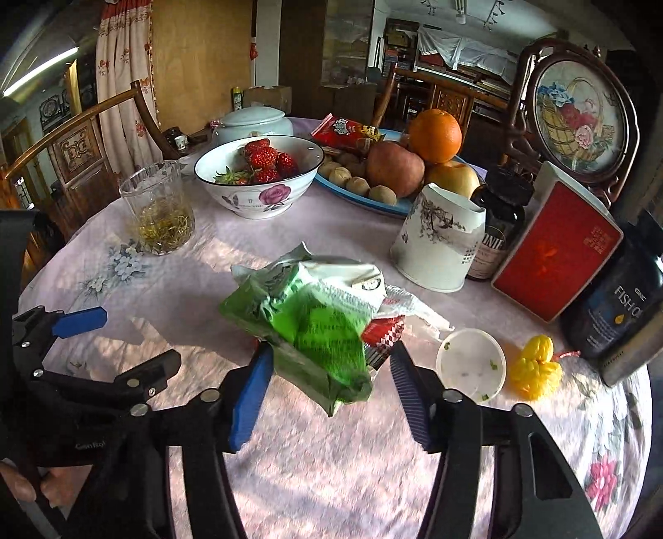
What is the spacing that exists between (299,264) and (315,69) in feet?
7.37

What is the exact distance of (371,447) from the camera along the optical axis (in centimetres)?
14.1

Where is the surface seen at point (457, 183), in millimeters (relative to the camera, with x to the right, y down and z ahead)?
(158, -126, 280)

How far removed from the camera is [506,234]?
0.660ft

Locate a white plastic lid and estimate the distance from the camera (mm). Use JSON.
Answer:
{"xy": [470, 365], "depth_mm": 152}

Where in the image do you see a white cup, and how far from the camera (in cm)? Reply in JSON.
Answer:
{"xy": [439, 238], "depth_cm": 19.7}

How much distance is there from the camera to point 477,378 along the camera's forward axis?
0.15 m

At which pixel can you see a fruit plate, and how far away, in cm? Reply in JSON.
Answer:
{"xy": [398, 174], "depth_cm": 28.9}

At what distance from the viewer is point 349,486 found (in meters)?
0.12

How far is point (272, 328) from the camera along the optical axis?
0.10 m

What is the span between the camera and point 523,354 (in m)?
0.17

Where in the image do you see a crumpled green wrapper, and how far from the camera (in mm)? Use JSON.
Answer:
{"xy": [315, 327], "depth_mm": 100}

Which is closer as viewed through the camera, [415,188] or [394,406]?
[394,406]

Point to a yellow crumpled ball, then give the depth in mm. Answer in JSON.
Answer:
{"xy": [537, 367], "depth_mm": 147}

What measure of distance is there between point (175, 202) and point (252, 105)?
2.13 metres

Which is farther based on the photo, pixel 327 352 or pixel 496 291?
pixel 496 291

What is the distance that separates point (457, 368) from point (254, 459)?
0.15 m

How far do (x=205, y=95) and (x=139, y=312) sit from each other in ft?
6.79

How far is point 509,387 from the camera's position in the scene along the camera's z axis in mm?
165

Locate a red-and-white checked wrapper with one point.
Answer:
(383,336)

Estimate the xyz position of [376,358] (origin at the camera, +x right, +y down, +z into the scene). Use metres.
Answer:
(0.021, 0.036, 0.117)

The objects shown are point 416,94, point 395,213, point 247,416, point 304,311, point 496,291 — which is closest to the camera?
point 247,416

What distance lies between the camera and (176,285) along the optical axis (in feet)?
0.69
